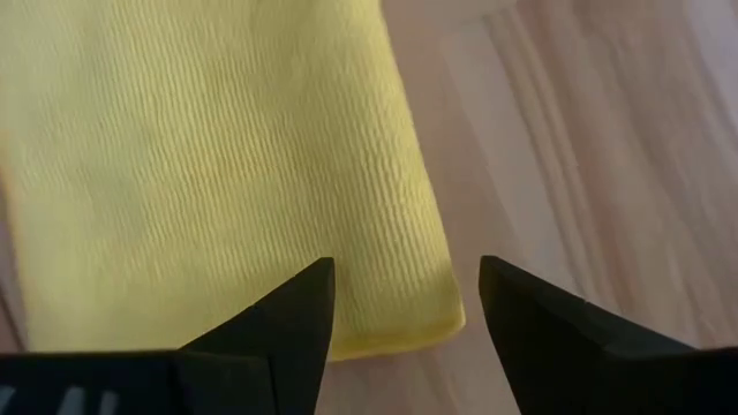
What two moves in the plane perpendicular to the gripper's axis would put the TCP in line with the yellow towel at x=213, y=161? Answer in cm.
Move 6.5 cm left and 2.6 cm up.
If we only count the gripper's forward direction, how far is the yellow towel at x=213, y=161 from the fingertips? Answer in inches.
Still 1.1 in.
